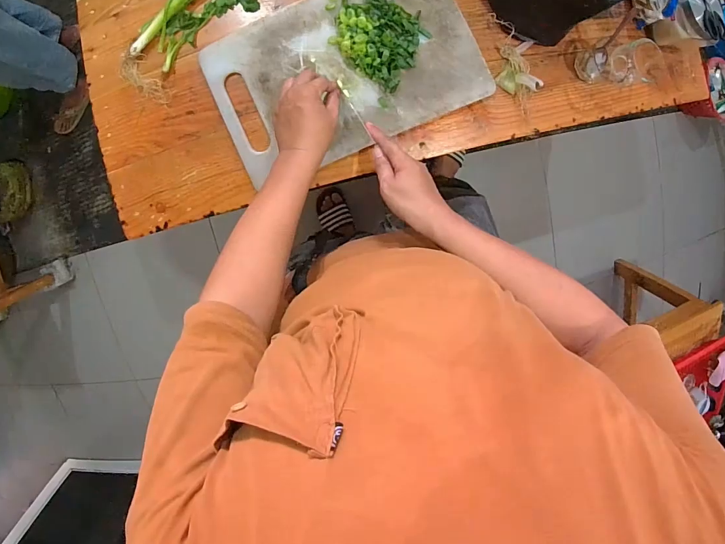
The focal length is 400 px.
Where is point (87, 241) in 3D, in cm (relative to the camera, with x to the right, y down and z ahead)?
(-117.7, -10.3, 143.7)

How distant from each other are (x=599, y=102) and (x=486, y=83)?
0.739ft

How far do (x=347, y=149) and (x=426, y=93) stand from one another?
144mm

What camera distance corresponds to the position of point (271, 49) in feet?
1.69

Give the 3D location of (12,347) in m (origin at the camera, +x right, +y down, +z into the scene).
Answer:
(-2.306, 0.592, 1.902)

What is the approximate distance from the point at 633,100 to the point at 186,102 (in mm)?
776

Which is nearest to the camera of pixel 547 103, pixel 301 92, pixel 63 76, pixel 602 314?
pixel 602 314

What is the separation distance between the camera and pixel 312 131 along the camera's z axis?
1.495 ft

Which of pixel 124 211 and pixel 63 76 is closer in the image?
pixel 124 211

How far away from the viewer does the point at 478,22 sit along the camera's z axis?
521 millimetres

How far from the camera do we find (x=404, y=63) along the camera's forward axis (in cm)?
52.2

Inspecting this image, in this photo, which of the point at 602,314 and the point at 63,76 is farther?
the point at 63,76

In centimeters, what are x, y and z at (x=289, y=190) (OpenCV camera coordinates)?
(-8.1, -8.9, 43.4)

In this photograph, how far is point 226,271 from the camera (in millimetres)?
389

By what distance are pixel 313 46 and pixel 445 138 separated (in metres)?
0.24

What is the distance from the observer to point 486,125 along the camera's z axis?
569 mm

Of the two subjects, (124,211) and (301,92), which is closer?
(301,92)

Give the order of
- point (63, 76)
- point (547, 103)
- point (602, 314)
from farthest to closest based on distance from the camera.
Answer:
point (63, 76) → point (547, 103) → point (602, 314)

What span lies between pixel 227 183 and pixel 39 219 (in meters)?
1.43

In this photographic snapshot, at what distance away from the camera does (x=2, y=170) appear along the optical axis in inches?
44.97

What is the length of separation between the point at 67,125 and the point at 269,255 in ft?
4.54

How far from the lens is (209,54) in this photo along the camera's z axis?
1.696ft

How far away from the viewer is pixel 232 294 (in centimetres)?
38.3
